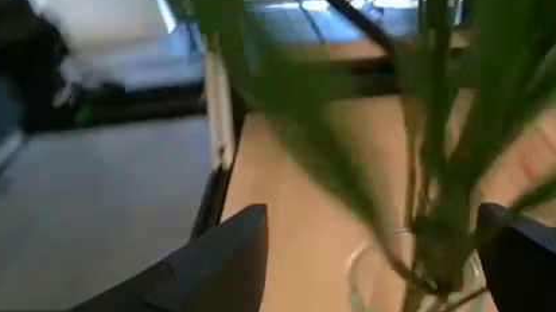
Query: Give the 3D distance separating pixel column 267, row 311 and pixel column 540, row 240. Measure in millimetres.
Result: 268
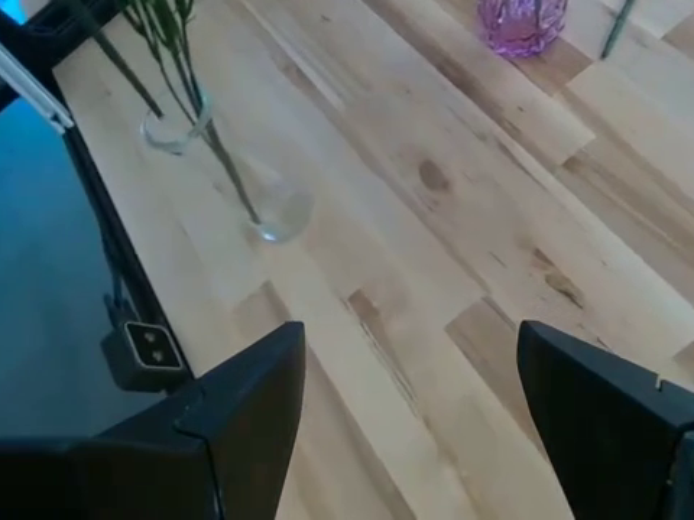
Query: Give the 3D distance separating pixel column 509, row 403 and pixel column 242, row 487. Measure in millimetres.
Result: 273
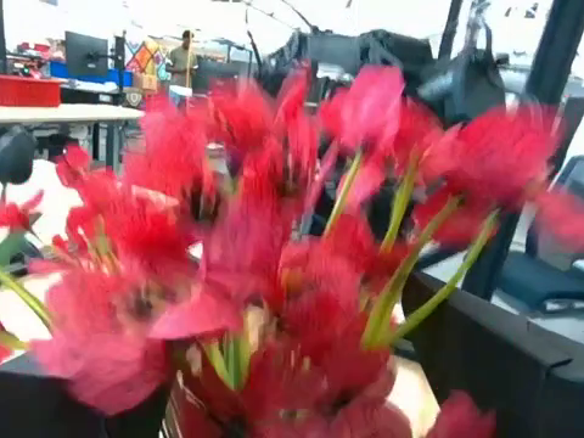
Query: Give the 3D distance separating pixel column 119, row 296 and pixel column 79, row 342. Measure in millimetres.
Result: 15
